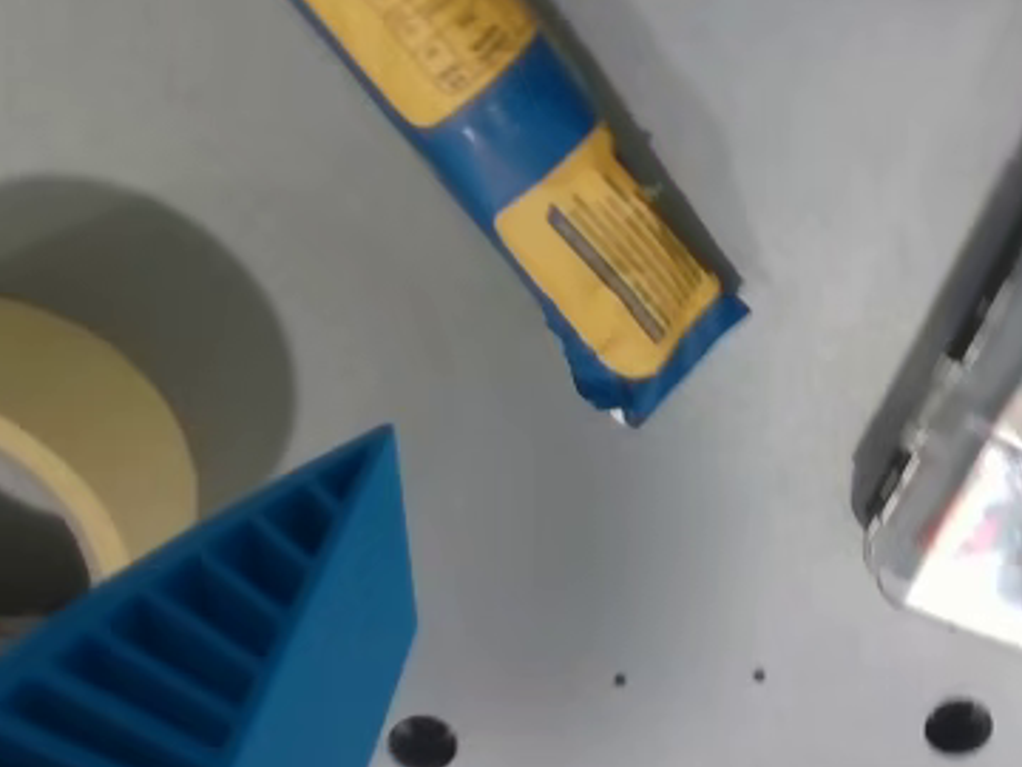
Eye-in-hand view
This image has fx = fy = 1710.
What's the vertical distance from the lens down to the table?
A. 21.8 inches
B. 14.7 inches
B. 14.7 inches

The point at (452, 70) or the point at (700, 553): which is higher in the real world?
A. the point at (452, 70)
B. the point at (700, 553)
A. the point at (452, 70)

